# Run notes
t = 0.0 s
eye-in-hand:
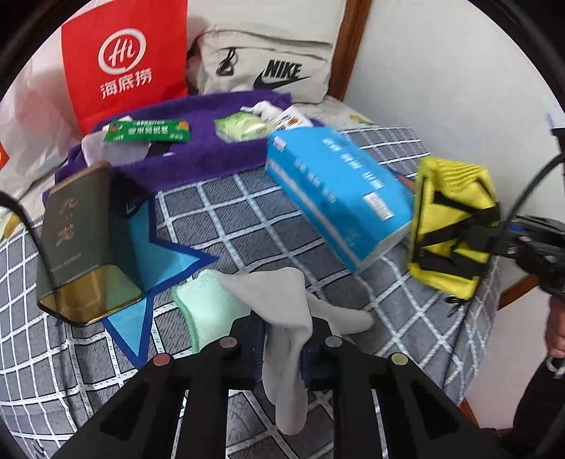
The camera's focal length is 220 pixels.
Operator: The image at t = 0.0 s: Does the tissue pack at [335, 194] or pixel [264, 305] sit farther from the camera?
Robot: The tissue pack at [335, 194], I'd say.
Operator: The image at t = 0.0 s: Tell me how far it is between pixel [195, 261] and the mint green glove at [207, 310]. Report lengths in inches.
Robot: Close to 2.1 inches.
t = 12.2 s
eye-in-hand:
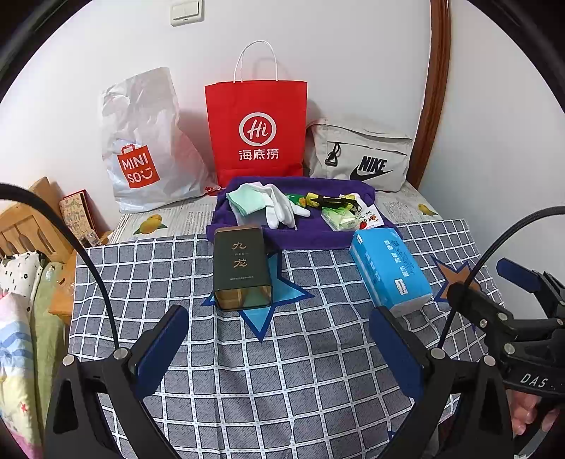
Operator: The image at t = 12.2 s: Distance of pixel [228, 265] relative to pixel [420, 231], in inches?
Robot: Close to 17.2 inches.
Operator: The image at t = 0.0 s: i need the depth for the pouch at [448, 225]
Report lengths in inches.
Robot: It's 5.0 inches away.
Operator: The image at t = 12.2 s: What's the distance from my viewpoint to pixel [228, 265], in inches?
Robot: Around 11.6 inches.
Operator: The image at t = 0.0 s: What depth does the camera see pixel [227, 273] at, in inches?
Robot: Around 6.6 inches.
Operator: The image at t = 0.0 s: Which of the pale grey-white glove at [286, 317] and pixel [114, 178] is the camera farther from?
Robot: Pixel [114, 178] is farther.
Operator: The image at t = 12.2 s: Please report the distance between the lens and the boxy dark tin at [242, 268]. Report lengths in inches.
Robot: Roughly 11.5 inches.
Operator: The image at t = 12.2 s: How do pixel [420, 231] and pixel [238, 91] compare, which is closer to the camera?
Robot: It's pixel [238, 91].
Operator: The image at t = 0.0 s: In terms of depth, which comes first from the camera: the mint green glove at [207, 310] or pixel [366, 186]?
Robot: The mint green glove at [207, 310].
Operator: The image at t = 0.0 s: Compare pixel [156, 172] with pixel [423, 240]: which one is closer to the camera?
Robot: Pixel [423, 240] is nearer the lens.
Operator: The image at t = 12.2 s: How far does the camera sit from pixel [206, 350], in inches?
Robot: 10.1 inches, roughly.
